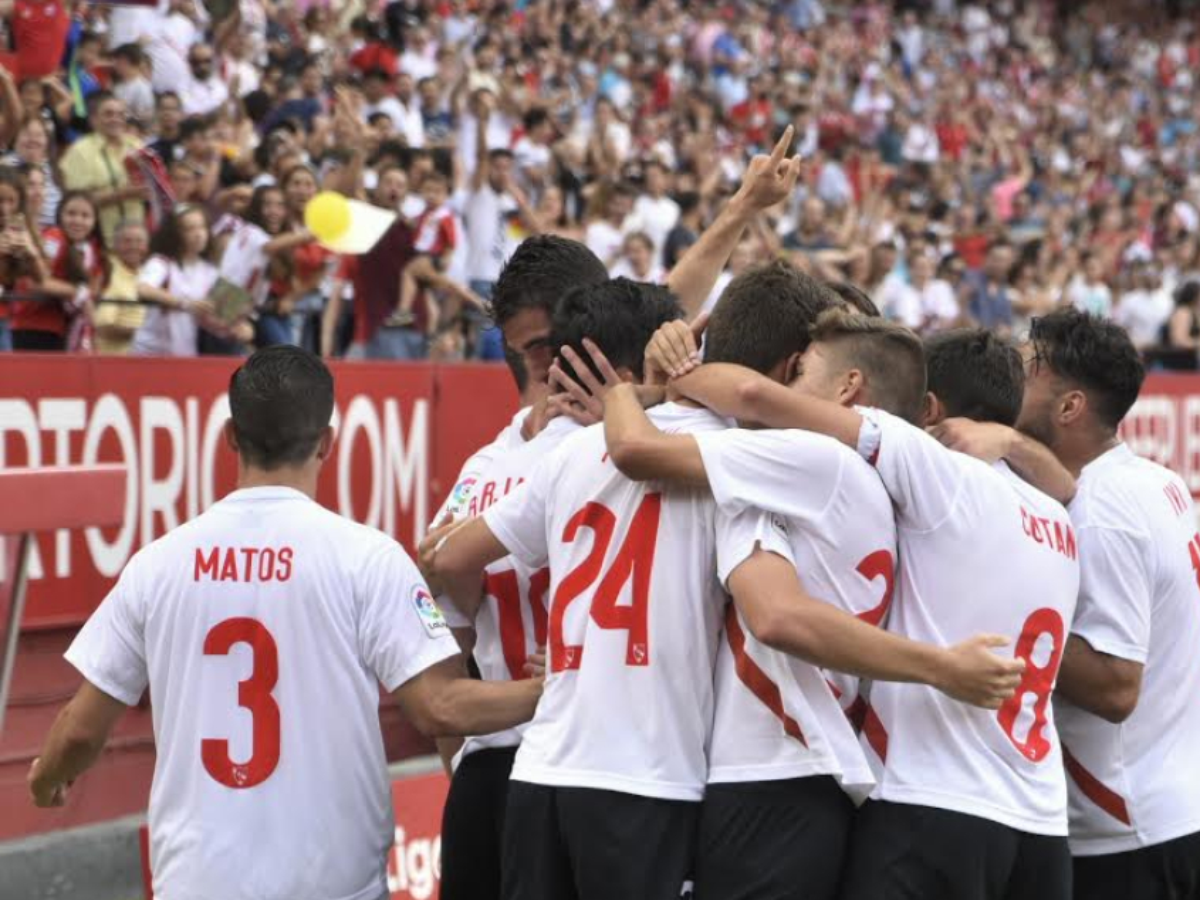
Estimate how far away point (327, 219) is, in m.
24.20
